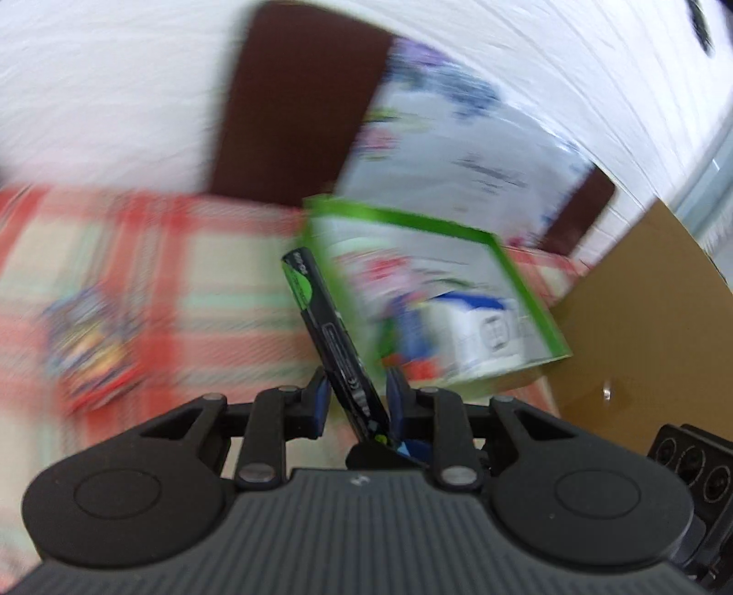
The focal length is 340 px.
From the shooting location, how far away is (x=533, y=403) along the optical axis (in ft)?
1.227

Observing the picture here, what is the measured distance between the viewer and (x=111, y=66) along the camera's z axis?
22.3 centimetres

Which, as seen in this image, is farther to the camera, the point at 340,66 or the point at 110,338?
the point at 340,66

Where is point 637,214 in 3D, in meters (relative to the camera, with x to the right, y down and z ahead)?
(0.881, -0.254, 0.784)

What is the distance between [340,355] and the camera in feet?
0.458

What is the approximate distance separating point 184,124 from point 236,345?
0.844 feet

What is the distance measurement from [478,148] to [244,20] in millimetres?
353

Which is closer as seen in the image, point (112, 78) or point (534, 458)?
point (534, 458)

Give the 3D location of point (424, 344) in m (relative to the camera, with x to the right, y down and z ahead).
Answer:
(0.059, 0.043, 0.292)

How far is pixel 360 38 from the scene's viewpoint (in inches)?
11.25

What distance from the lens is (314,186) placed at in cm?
42.0

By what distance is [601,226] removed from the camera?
745 millimetres

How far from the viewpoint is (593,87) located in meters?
0.410

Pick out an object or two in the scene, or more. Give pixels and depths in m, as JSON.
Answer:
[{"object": "headboard-like panel", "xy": [298, 101], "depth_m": 0.327}, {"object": "cloth-covered table", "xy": [183, 256], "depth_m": 0.304}, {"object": "large upright package", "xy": [463, 142], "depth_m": 0.426}, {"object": "open box", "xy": [527, 293], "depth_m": 0.411}]

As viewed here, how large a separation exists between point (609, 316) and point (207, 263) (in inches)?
18.12

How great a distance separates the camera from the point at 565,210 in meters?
0.626

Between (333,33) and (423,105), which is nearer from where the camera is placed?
(333,33)

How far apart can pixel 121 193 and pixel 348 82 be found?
29.0cm
